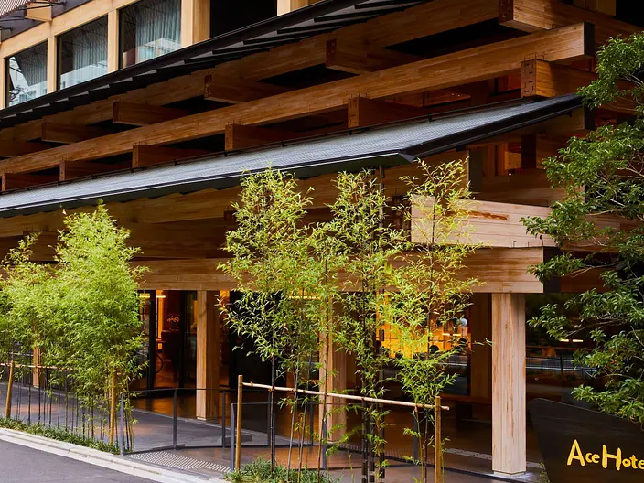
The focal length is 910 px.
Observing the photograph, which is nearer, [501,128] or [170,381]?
[501,128]

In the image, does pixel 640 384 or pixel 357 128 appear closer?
pixel 640 384

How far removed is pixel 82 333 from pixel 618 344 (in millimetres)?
9056

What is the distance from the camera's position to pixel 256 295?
779 inches

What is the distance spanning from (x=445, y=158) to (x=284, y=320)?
370 cm

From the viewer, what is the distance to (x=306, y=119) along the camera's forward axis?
22860 millimetres

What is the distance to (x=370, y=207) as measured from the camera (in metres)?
11.4

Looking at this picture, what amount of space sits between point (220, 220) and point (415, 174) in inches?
367

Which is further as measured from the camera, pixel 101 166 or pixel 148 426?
pixel 101 166

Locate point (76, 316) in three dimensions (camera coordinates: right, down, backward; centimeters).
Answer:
(-407, 125, -1500)

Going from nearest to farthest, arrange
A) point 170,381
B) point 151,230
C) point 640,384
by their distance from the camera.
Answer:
point 640,384
point 151,230
point 170,381

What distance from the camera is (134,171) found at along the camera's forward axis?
2172 centimetres

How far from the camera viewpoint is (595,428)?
8.94m

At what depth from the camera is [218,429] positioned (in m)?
18.2

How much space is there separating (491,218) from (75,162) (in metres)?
17.4

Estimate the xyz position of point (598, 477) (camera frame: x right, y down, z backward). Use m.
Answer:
(2.66, 2.27, -8.88)

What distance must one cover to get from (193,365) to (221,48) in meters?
10.7

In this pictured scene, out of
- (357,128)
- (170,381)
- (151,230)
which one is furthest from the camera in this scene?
(170,381)

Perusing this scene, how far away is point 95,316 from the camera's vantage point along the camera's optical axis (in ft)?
48.8

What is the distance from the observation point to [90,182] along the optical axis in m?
22.7

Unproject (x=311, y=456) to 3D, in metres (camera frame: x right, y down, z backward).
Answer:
(-0.18, 3.57, -15.16)

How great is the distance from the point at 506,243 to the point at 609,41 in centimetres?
356

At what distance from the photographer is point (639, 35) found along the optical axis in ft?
30.5
